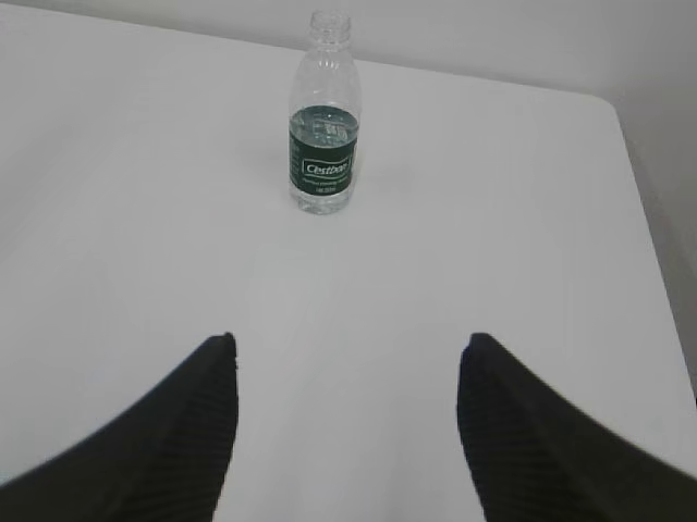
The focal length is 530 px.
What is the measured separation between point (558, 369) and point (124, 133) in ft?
1.498

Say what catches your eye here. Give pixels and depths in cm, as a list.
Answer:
- bottle [325, 119]: 41.5 cm

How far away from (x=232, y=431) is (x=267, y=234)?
0.362 m

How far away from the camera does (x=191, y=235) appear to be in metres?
0.459

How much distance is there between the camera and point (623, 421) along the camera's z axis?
37.5cm

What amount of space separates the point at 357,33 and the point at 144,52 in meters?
0.262

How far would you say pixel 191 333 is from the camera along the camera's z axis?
0.395 meters

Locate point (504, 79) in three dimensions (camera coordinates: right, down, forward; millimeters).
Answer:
(197, -207, 687)

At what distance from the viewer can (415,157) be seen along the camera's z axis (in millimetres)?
555

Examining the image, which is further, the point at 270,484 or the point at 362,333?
the point at 362,333

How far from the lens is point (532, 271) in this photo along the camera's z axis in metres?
0.462

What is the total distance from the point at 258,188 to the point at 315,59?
0.152 metres

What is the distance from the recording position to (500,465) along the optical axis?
9.5cm

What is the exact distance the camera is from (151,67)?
0.626m

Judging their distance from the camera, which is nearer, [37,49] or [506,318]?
[506,318]

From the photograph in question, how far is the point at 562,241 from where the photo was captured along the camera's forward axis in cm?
48.9

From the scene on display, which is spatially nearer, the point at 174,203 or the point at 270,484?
the point at 270,484

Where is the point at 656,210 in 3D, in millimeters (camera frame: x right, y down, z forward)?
(442, -45, 780)
